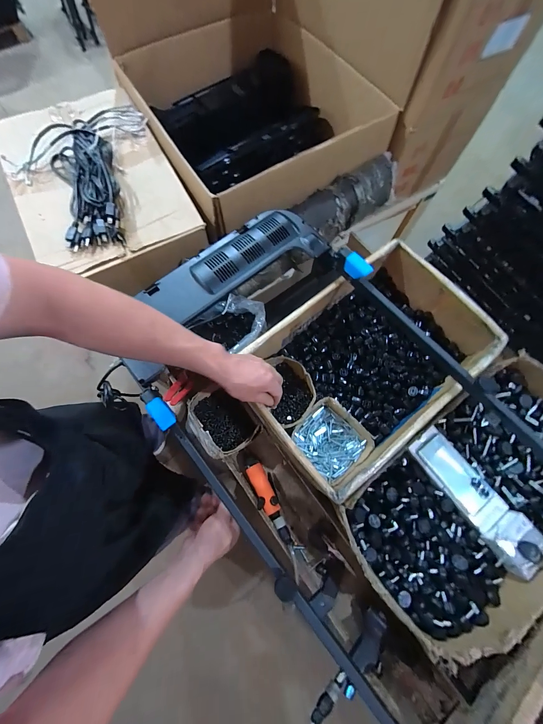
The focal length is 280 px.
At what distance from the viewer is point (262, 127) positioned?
854 millimetres

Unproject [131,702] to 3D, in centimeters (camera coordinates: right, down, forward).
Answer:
(-49.5, 120.7, 98.8)

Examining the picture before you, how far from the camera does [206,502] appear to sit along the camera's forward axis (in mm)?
587

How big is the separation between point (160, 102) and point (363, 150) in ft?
2.355

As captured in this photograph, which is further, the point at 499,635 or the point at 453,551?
the point at 453,551

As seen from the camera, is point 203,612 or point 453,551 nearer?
point 453,551

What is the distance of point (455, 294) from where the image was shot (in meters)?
0.635

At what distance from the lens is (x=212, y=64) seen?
88.9cm

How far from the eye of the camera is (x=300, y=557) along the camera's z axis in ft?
2.189

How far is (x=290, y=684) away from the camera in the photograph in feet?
3.893

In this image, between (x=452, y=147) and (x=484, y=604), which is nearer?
(x=484, y=604)

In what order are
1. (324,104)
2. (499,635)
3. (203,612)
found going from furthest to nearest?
(203,612) → (324,104) → (499,635)

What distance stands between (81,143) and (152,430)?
983mm

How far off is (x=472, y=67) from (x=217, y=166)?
0.646 meters

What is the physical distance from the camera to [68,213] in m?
0.638

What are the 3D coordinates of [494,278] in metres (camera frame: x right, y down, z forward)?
(1.095, -0.408, 1.366)

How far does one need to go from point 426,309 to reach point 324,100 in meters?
0.766

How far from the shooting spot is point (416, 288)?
0.703 metres

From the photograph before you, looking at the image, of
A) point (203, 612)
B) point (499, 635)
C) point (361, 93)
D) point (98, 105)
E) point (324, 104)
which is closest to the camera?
point (499, 635)

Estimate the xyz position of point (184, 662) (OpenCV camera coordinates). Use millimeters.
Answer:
(-344, 1191, 1105)

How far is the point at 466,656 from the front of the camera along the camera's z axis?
46.4cm

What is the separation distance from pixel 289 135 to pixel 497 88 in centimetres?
53.5

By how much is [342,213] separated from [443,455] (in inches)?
25.53
